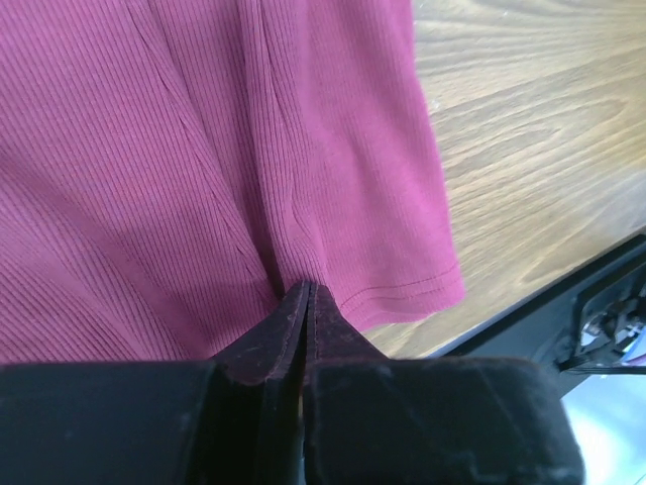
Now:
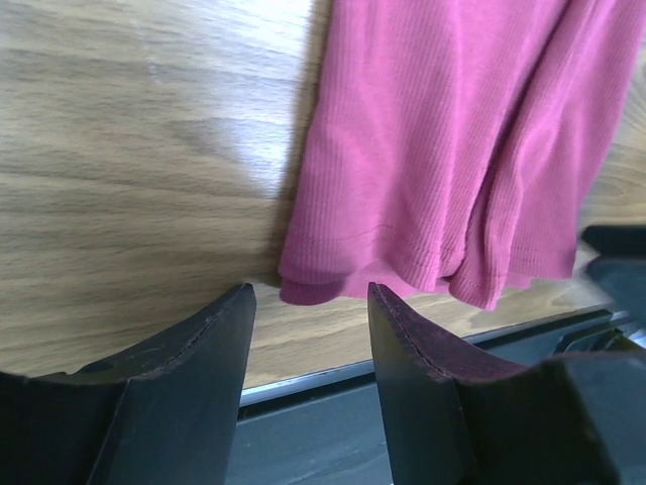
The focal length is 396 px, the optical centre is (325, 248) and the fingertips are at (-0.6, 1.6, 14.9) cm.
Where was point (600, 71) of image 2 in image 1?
[362, 59]
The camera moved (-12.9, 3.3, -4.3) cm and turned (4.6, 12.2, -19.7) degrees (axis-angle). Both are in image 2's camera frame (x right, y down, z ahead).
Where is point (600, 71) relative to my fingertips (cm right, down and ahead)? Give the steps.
In image 1: (362, 59)
Lens distortion: small
Without the rotation = (362, 59) rotated by (-4.6, -12.2, 19.7) degrees = (333, 107)
Parallax in x = 333 - 600 = -267 px
Pixels from centre = 333 - 325 = 8 px
Depth = (focal length * move right - pixels from centre * move ahead) / parallax = (396 * (-12.9) - 8 * (-4.3)) / (-267) = (-5108.4 - (-34.4)) / (-267) = -5074 / (-267) = 19.0 cm
Right of the camera ≈ 13.3 cm
Down from the camera ≈ -8.6 cm
From the fingertips = (right, down, depth) - fingertips = (13.3, -8.6, 19.0) - (-0.6, 1.6, 14.9) = (13.9, -10.2, 4.1) cm
Between the fingers? no
